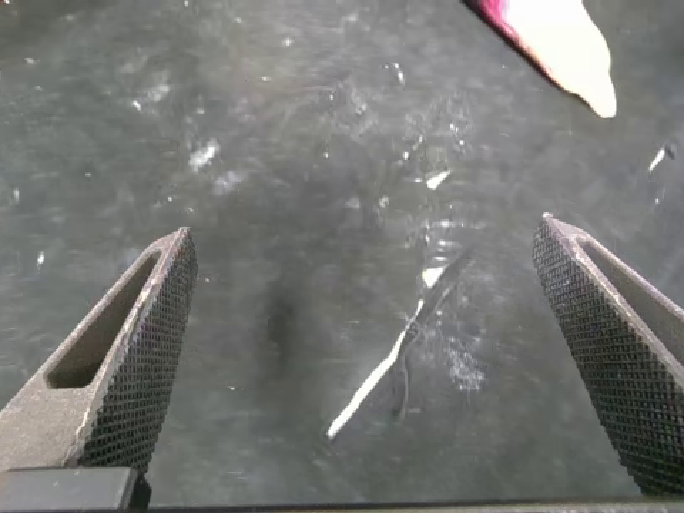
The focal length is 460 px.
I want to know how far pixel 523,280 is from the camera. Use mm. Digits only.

220

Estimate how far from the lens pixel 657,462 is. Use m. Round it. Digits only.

0.08

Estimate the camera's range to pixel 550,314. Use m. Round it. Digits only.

0.22

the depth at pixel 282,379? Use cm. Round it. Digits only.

18

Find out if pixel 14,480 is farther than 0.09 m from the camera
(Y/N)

N

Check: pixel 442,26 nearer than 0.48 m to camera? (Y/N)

Y

